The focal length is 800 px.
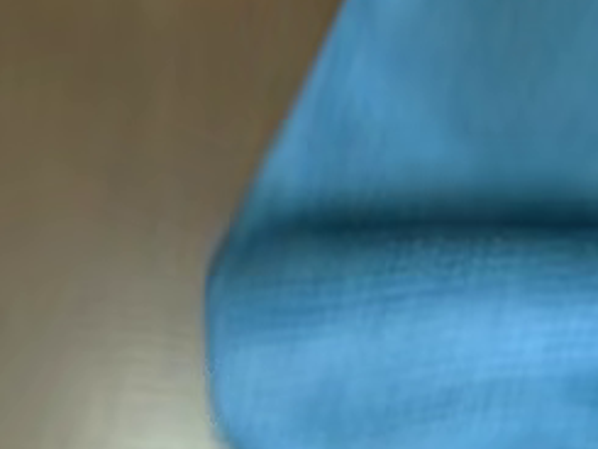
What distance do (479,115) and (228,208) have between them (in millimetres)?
89

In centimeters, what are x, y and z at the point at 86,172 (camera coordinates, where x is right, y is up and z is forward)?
(-6.9, 1.7, 27.1)

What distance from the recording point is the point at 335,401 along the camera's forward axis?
10.13 inches

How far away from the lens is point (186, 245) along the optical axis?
270 mm

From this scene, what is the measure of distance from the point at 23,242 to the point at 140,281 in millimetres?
40

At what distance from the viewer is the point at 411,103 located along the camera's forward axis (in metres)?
0.260

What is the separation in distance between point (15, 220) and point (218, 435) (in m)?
0.098

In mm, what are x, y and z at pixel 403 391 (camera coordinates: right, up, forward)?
(35, -56, 260)

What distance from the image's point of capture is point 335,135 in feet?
0.864

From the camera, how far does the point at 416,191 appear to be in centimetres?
26.1

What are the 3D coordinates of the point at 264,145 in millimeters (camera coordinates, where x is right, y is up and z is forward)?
(-10, 26, 266)

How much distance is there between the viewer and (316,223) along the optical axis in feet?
0.866

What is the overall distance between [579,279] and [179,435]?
14.6 cm

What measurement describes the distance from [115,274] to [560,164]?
15.3 cm

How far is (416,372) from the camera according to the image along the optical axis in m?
0.261

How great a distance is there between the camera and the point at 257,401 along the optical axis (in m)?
0.259

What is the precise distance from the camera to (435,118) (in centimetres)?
26.0

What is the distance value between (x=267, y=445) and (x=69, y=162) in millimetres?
114
